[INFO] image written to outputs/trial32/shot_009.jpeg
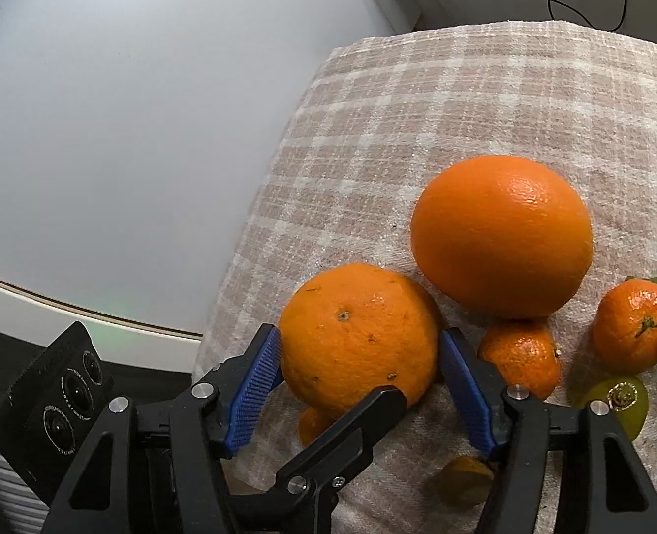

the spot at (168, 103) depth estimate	0.204 m.
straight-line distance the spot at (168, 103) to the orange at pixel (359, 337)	0.240 m.
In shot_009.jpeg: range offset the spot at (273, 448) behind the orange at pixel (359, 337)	0.054 m.
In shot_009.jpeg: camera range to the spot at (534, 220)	0.066 m.
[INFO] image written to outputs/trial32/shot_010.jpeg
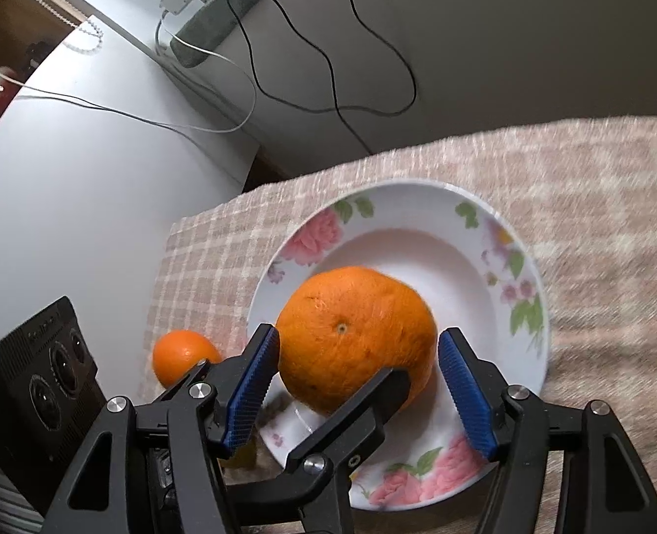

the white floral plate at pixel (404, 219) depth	0.167 m.
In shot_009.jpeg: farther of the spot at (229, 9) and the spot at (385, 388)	The spot at (229, 9).
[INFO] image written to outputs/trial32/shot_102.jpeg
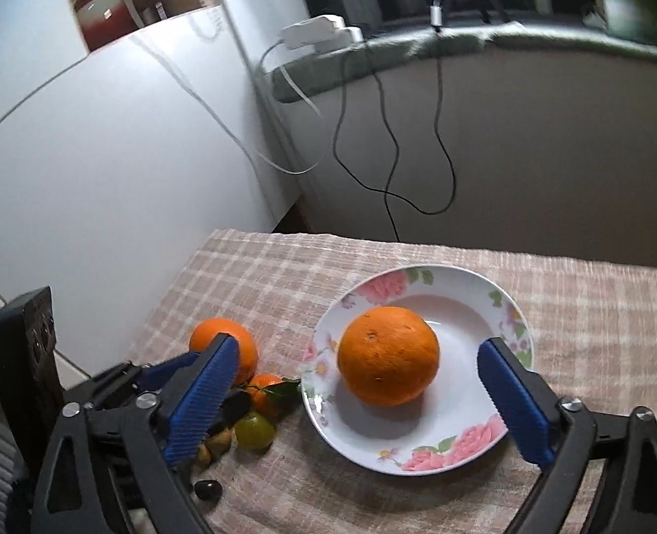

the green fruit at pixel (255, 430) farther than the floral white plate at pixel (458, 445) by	0.059 m.
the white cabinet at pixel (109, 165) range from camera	0.356 m.
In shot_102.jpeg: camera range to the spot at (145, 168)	0.412 m.
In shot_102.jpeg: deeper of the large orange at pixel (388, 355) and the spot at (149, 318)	The spot at (149, 318).
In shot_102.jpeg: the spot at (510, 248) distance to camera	0.586 m.
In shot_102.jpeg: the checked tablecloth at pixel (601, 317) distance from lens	0.186 m.
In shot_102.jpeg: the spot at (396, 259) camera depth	0.328 m.
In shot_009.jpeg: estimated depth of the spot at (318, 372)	0.110 m.
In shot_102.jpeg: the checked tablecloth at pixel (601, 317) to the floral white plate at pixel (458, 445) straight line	0.176 m.
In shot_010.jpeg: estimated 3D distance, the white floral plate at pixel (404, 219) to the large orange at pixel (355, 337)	0.081 m.
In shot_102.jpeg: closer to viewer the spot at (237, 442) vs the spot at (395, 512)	The spot at (395, 512).
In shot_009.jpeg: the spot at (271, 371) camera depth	0.110 m.
